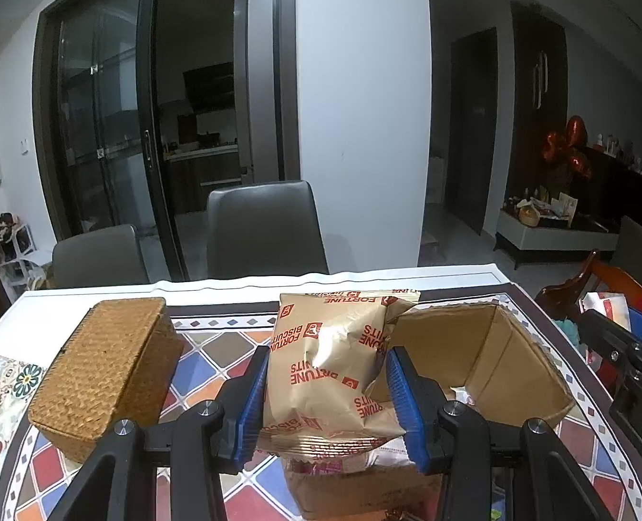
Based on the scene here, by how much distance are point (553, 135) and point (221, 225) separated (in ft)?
8.42

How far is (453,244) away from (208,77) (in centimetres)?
319.4

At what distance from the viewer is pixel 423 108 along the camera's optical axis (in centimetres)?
114.3

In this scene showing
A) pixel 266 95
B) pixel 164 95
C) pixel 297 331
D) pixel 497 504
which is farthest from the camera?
pixel 164 95

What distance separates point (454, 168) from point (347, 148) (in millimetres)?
2445

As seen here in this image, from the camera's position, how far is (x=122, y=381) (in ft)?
0.84

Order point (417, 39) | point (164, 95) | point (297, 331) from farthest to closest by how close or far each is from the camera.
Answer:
point (164, 95) > point (417, 39) > point (297, 331)

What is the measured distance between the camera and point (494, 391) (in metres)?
0.27

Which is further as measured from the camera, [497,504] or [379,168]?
[379,168]

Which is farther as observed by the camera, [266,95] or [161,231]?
[161,231]

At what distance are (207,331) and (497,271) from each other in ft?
2.13

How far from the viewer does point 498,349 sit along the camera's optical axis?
0.880ft

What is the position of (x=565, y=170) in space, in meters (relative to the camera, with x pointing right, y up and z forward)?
(2.193, 0.866, 1.876)

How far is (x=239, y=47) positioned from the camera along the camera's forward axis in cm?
116.5

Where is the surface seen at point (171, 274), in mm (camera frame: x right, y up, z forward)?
(-887, -72, 1587)

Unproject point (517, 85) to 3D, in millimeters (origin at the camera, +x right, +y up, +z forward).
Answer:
(1545, 1442, 1646)

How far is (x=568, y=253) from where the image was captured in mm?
2011

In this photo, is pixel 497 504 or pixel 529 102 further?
pixel 529 102

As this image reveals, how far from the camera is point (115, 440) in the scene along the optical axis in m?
0.05

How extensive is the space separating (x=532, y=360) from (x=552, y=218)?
7.732ft

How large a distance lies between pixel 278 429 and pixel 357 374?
0.04 metres

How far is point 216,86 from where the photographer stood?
9.324 feet

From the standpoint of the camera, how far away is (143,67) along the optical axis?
1.01 metres
